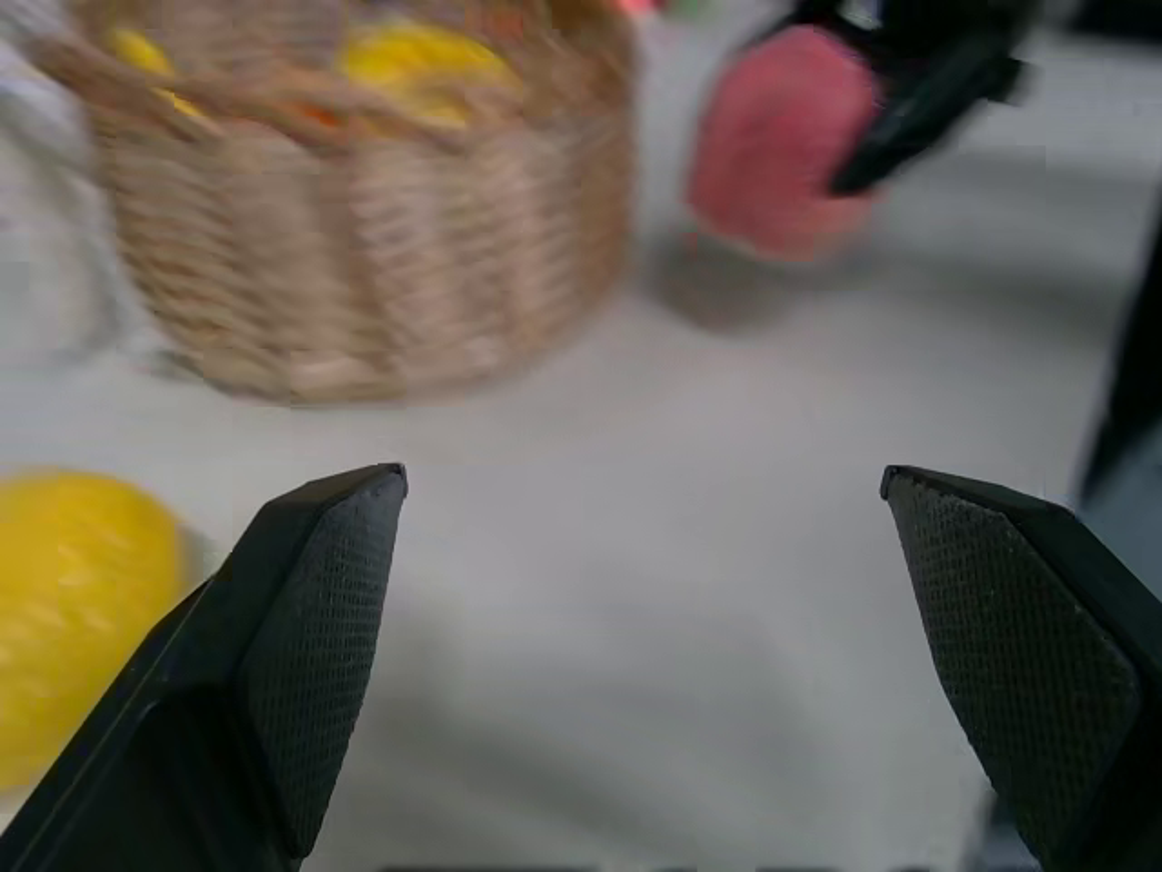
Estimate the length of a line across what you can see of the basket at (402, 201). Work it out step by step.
True span ≈ 16.7 cm
Edge pixels: (108, 201), (630, 201)
Span in the image = 630 − 108 = 522 px
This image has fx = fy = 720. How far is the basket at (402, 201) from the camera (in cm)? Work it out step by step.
Distance from the camera = focal length × true span / span in the image = 720 × 16.7 / 522 = 23.0 cm
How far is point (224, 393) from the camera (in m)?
0.249
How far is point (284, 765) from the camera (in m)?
0.064
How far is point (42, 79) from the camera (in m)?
0.189
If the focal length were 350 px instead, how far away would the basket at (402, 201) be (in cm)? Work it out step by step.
Distance from the camera = focal length × true span / span in the image = 350 × 16.7 / 522 = 11.2 cm
